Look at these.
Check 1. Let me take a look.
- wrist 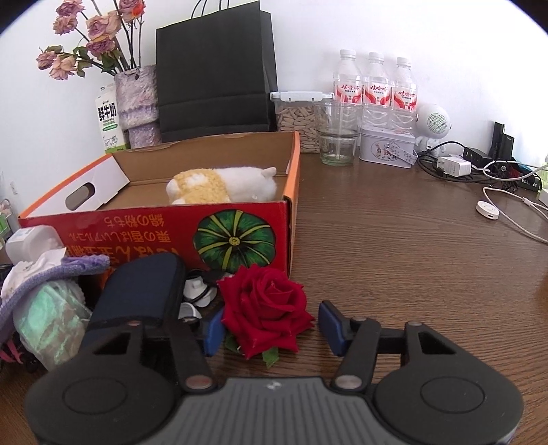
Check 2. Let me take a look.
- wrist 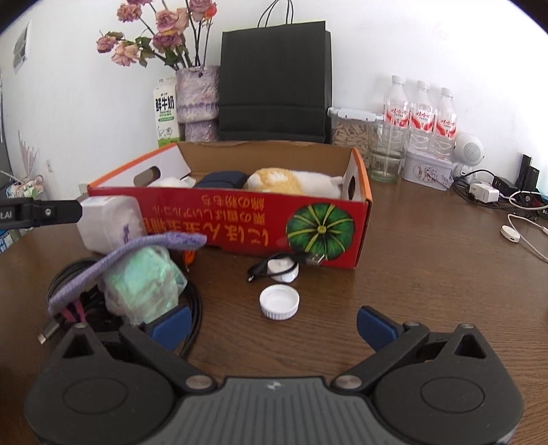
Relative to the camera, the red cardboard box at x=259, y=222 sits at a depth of 22.9 cm.
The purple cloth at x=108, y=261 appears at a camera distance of 14.1 cm.
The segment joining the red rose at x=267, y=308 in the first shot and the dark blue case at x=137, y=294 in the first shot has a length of 8.1 cm.
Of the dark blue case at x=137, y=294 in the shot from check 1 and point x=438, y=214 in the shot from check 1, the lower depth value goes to the dark blue case at x=137, y=294 in the shot from check 1.
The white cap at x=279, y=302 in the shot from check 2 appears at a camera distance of 19.7 cm.
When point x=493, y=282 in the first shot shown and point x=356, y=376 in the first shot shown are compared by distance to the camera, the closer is point x=356, y=376 in the first shot shown.
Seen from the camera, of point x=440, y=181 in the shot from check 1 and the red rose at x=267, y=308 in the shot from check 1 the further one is point x=440, y=181 in the shot from check 1.
